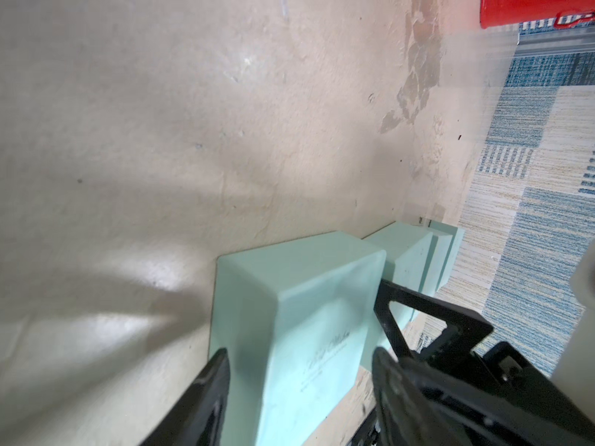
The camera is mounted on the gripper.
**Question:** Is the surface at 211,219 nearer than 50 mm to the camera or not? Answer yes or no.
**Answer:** no

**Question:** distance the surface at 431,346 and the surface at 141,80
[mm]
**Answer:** 206

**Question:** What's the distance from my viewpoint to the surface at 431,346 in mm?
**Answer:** 173

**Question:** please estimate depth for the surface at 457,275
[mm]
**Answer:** 633

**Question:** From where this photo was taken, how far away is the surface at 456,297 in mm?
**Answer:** 637

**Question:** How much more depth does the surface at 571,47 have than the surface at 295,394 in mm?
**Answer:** 393

